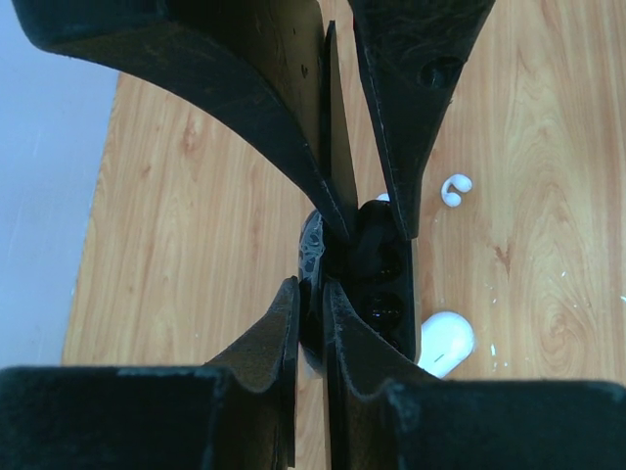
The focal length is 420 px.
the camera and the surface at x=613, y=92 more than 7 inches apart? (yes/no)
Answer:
yes
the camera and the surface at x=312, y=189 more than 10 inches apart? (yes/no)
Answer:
no
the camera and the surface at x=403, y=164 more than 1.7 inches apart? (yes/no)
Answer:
yes
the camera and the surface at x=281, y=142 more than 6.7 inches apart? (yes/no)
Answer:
no
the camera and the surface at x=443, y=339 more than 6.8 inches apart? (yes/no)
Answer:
yes
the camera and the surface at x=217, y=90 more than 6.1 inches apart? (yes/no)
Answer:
no
